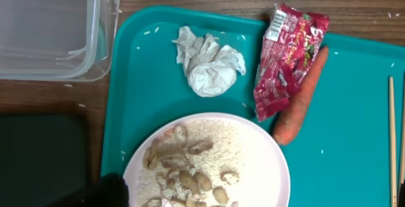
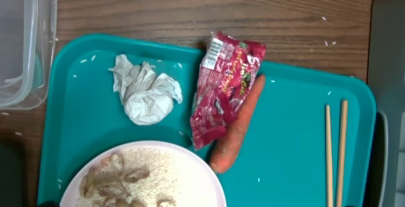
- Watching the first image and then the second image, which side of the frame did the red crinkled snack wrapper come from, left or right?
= right
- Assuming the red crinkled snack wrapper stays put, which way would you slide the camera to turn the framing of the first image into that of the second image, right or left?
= right
